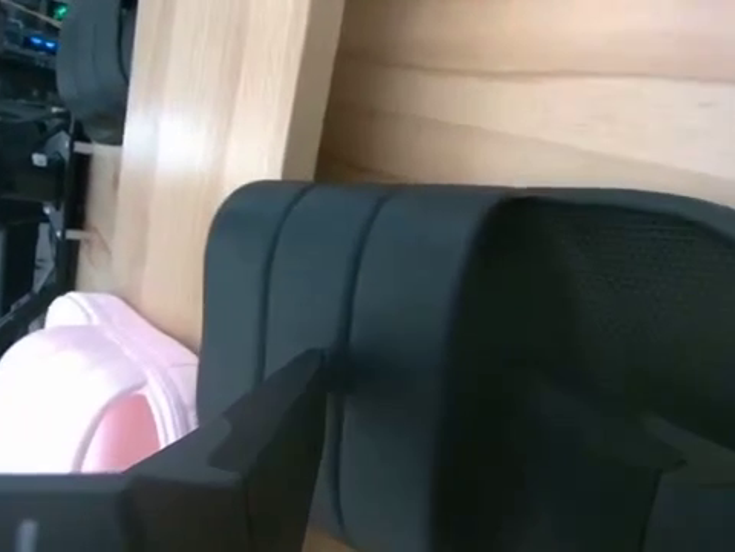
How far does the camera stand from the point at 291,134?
0.485ft

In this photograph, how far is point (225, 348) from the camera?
0.129 m

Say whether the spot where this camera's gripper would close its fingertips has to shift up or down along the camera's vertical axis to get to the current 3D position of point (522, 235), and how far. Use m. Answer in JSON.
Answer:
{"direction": "up", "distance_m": 0.028}

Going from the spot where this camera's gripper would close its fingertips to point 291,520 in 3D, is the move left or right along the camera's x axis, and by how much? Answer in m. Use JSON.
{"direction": "left", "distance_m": 0.025}

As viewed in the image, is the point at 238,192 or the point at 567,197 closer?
the point at 567,197

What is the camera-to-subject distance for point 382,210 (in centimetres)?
10.5

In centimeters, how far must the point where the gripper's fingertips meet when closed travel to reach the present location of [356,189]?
4.3

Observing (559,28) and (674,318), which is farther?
(559,28)

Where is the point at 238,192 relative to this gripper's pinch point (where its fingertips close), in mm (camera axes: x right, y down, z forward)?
(-48, -42, 26)

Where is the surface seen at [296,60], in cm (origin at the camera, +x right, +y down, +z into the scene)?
(-2.0, -6.2, 14.4)

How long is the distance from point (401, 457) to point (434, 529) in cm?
1.5

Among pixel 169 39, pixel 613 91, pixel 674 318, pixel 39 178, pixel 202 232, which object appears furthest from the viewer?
pixel 39 178

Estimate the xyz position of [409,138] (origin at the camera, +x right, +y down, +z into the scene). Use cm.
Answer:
(1.5, -4.9, 17.9)

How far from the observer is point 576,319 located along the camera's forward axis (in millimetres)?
101

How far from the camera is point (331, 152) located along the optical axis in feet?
0.704

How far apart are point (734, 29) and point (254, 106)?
5.02 inches

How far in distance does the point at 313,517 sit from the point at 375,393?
40 mm

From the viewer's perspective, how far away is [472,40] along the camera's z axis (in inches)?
6.27

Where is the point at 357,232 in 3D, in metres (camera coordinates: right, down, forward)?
(-0.002, -0.009, 0.106)

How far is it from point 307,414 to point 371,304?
0.028 m

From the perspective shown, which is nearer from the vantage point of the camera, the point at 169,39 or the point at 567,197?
the point at 567,197

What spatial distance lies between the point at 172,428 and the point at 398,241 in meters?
0.102

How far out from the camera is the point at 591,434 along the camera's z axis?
72mm

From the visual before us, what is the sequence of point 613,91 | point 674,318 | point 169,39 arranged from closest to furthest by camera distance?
point 674,318 → point 613,91 → point 169,39

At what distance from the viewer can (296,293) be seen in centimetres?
11.4

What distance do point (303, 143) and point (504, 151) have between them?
0.060 m

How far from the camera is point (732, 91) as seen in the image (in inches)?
4.02
